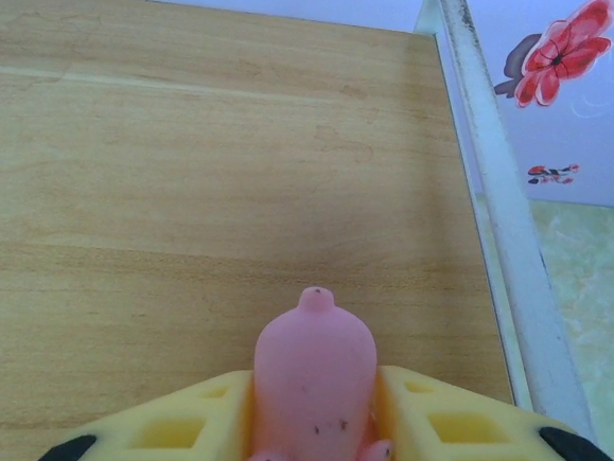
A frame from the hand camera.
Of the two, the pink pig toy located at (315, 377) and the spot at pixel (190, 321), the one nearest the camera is the pink pig toy located at (315, 377).
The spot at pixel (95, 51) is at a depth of 15.9 centimeters.
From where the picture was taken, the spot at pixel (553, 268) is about 53.2 centimeters away.
